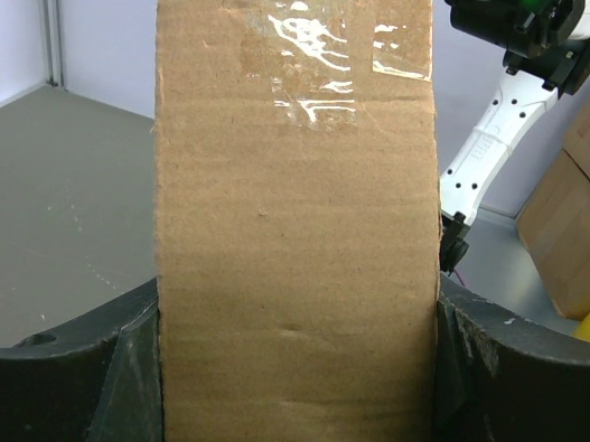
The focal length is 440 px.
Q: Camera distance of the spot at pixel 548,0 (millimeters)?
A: 270
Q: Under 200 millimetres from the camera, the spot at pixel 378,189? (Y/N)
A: Y
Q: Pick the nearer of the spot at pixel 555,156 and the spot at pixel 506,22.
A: spot at pixel 506,22
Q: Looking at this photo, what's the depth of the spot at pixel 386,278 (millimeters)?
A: 98
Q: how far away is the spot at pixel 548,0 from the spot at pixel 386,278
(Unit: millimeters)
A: 271
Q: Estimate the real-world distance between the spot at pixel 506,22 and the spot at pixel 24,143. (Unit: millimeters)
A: 725
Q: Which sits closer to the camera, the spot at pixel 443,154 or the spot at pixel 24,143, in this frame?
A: spot at pixel 24,143
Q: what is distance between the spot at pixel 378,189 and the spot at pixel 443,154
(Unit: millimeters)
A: 816
